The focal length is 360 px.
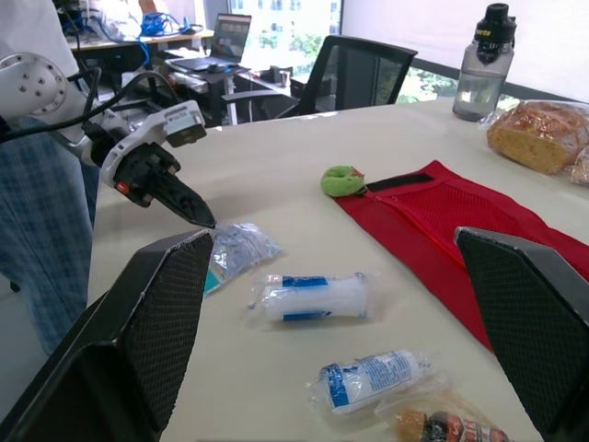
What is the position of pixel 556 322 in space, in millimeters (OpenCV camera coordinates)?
(47, 18, 63)

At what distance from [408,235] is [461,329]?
0.120 metres

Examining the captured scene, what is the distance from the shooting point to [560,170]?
496mm

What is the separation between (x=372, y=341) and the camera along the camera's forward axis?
0.917 feet

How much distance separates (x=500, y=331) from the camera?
8.1 cm

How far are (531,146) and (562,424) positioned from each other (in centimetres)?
55.7

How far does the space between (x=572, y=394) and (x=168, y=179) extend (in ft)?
1.203

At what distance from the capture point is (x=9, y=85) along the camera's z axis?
33.7cm

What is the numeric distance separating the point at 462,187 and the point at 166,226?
0.368 metres

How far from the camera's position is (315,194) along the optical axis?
0.460 m

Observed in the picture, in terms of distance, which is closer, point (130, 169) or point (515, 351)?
point (515, 351)

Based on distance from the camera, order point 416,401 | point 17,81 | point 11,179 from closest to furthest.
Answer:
point 416,401 → point 17,81 → point 11,179

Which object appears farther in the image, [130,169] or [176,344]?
[130,169]

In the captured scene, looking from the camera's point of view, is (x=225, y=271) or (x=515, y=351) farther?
(x=225, y=271)

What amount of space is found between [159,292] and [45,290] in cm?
91.0

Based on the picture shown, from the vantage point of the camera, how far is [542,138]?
1.635ft

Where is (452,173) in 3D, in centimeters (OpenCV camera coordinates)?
(21.9, -6.6, 50.2)

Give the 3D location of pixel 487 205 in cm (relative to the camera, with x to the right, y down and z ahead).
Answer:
(22.6, -1.8, 42.1)

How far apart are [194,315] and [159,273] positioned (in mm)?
22

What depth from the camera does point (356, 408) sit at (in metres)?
0.226

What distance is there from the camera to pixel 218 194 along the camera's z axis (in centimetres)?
45.7

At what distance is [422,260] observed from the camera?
0.351 metres

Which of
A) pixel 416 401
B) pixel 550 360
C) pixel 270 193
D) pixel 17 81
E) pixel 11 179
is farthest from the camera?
pixel 11 179
